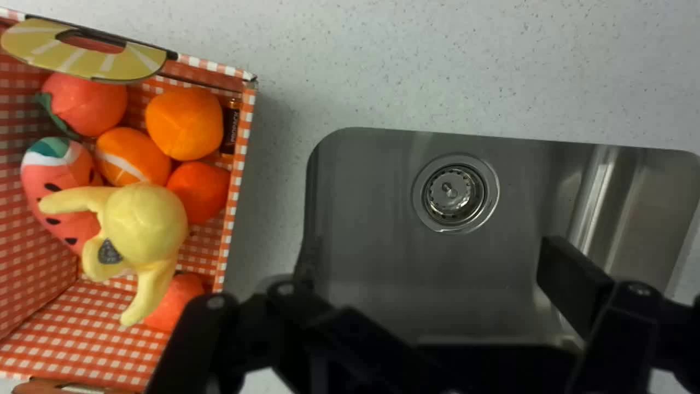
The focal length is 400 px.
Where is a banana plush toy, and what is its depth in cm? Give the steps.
Pixel: (145, 224)
Opposite edges: (82, 267), (179, 199)
Span in the image = sqrt((179 - 82)**2 + (267 - 199)**2) = 118 px
Actual span ~ 7.5 cm
Distance = focal length * actual span / span in the image = 400 * 7.5 / 118 = 25.4 cm
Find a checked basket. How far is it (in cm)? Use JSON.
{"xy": [229, 219], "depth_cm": 26.7}
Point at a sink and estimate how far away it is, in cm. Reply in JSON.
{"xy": [383, 241], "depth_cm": 53.7}
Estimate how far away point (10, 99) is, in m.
0.272
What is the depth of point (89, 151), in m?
0.306
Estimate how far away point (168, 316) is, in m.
0.340
